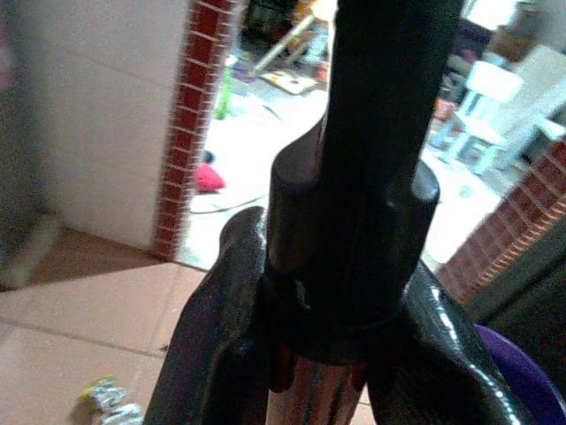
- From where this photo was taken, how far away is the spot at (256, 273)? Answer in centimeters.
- It's 6.8 centimeters away.
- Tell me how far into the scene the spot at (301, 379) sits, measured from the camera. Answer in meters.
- That's 0.070 meters.
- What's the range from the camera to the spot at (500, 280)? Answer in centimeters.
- 105.0 centimeters or so.
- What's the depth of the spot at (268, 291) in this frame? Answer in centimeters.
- That's 6.4 centimeters.
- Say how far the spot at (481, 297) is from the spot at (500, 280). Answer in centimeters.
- Roughly 8.6 centimeters in a straight line.
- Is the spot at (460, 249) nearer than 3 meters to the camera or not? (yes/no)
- yes
